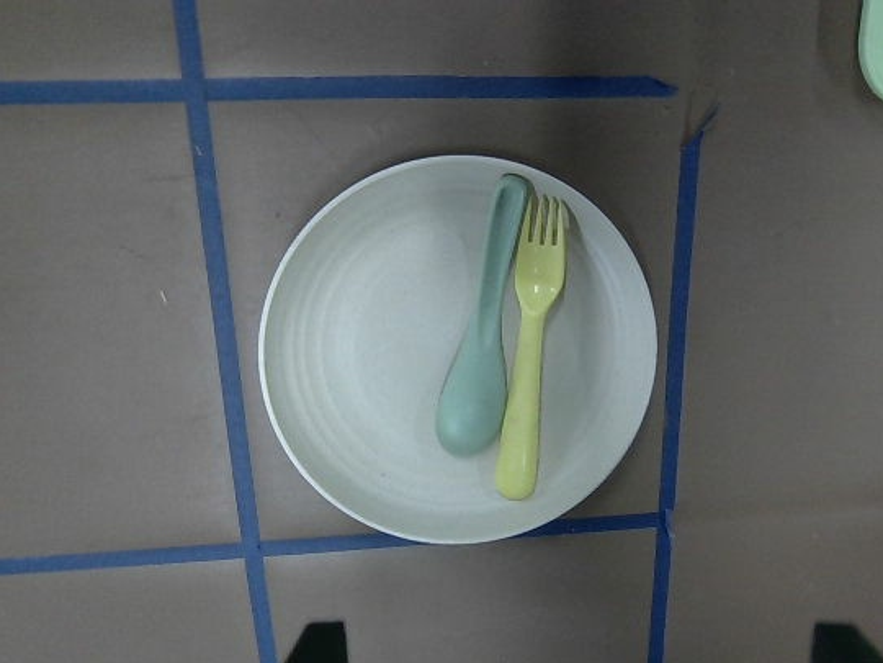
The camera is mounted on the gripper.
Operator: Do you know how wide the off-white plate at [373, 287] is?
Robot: 0.206 meters.
